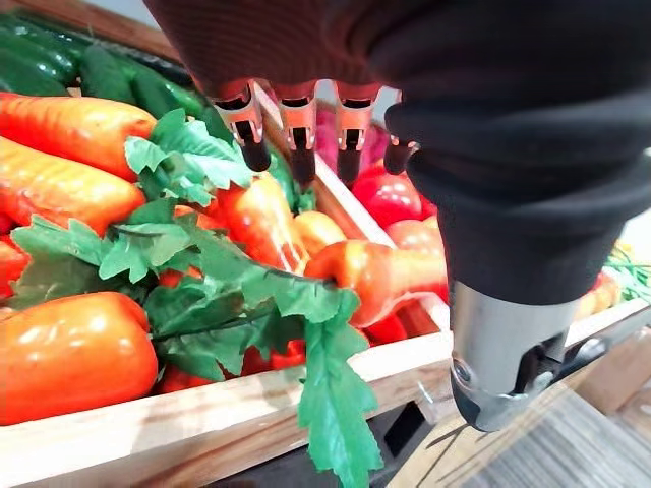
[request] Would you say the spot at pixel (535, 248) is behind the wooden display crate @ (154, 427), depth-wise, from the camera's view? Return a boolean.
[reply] False
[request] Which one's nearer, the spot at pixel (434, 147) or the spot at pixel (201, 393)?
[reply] The spot at pixel (434, 147)
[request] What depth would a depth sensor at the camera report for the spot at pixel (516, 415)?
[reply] 4.1 in
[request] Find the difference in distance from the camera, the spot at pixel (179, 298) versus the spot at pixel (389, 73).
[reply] 3.1 in
